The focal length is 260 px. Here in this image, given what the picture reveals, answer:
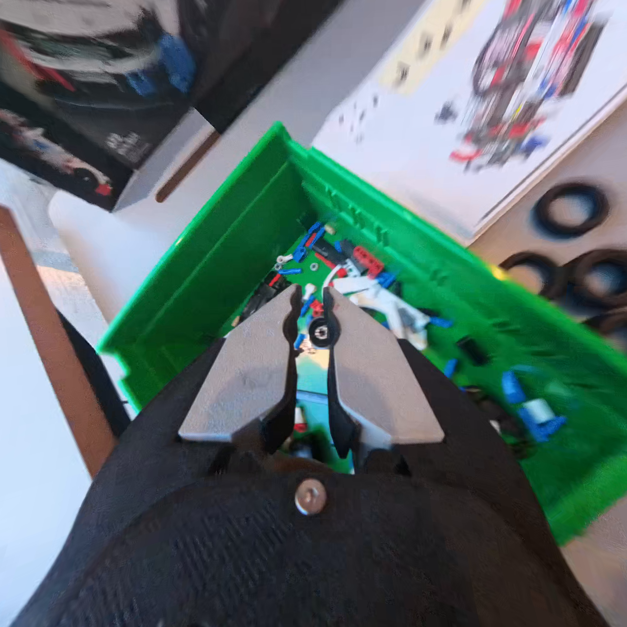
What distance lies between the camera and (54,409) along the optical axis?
243 millimetres

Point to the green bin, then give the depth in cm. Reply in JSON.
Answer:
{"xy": [203, 237], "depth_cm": 19.6}

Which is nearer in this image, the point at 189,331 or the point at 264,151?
the point at 264,151

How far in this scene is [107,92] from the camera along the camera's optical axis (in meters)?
0.284

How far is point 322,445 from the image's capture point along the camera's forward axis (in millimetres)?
236

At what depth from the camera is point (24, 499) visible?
9.66 inches

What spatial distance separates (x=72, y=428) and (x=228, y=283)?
189 mm

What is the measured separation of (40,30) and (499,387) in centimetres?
48.9

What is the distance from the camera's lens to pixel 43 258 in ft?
4.499

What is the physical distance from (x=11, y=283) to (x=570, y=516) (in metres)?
0.519

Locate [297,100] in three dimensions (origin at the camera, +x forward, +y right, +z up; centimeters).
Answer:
(30.0, -1.8, 24.3)

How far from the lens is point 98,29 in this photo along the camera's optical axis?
249mm

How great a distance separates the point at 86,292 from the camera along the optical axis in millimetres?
1304

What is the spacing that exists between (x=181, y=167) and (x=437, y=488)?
0.410m

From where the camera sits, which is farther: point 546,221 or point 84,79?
point 84,79

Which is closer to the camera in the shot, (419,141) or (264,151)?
(264,151)

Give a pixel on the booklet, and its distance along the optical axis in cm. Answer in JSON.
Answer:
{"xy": [475, 102], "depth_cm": 22.9}

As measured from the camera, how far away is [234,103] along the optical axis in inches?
12.85

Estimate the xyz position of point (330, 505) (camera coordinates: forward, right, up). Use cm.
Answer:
(4.9, 0.3, -3.6)
